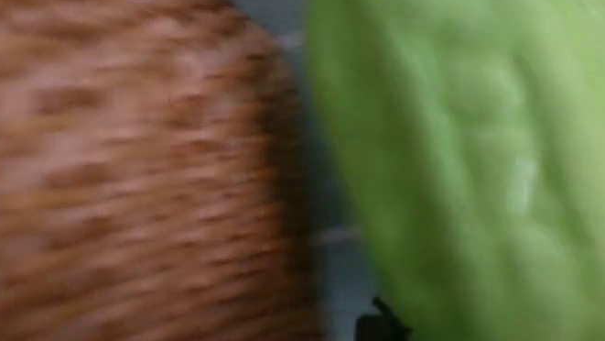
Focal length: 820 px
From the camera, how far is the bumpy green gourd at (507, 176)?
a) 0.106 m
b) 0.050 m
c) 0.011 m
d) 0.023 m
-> a
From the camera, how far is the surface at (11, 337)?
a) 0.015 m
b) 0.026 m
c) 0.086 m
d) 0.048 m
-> c
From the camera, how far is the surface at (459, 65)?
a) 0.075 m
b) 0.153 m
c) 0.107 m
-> c
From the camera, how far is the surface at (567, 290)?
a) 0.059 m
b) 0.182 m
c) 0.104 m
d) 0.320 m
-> c
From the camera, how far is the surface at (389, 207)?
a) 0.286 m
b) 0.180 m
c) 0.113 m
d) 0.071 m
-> c
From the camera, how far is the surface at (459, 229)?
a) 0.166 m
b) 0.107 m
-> b
